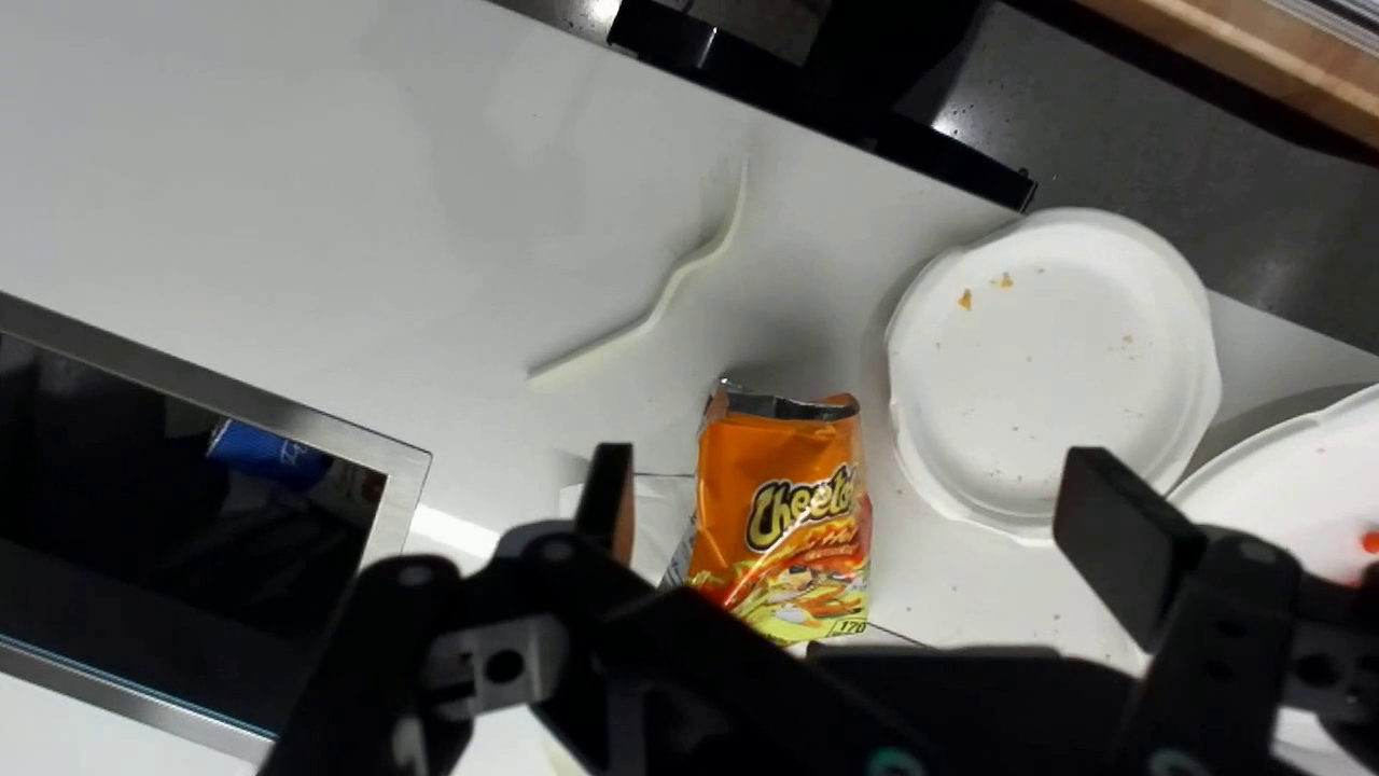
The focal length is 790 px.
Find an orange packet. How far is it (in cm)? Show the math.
Position in the image: (785, 507)
Opposite edges: (696, 507), (870, 524)
Size in pixels = sqrt((870 - 696)^2 + (524 - 507)^2) = 175 px
Real size: about 7.0 cm
Distance = focal length * real size / size in pixels = 790 * 7.0 / 175 = 31.6 cm
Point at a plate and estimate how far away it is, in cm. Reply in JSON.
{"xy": [1282, 475], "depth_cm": 36.0}
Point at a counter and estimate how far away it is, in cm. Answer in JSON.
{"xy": [268, 195], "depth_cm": 36.0}
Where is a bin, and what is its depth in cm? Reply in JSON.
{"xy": [405, 485], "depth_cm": 37.9}
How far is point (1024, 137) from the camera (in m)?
1.029
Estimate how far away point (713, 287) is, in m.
0.359
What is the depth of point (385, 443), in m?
0.376
